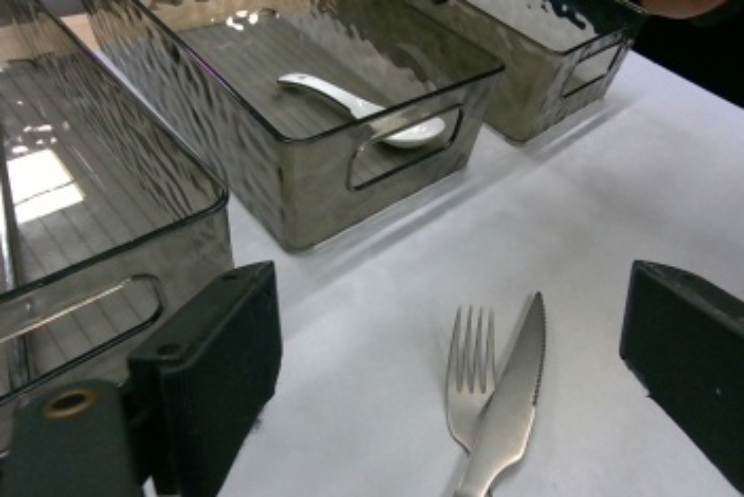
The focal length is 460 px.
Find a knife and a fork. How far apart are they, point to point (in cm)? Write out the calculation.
Knife: at (504, 430), depth ≈ 20.2 cm
Fork: at (470, 373), depth ≈ 22.4 cm
Gap across the image ≈ 2.3 cm
Depth gap = 22.4 − 20.2 = 2.2 cm
Total distance = √(gap across the image² + depth gap²) = √(2.3² + 2.2²) = 3.2 cm
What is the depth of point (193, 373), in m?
0.063
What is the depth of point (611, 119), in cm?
41.1
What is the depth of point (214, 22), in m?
0.382
